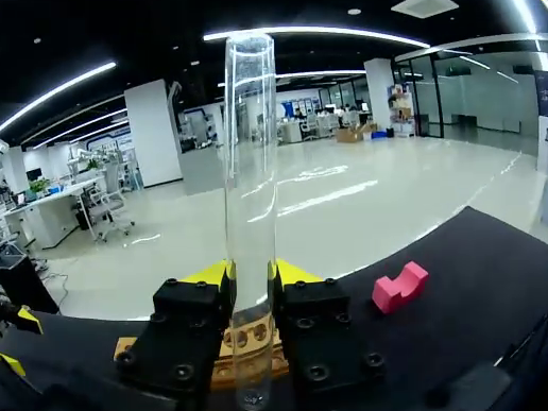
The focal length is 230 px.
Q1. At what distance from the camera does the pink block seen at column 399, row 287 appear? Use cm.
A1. Close to 27.4 cm.

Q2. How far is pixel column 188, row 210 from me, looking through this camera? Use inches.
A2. Roughly 119.8 in.

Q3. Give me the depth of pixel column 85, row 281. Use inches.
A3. Pixel column 85, row 281 sits about 58.9 in away.

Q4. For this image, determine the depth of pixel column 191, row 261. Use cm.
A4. Pixel column 191, row 261 sits about 187.9 cm away.

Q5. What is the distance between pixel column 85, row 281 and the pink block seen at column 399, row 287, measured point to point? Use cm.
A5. They're about 240.3 cm apart.

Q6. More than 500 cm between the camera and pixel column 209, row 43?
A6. No.

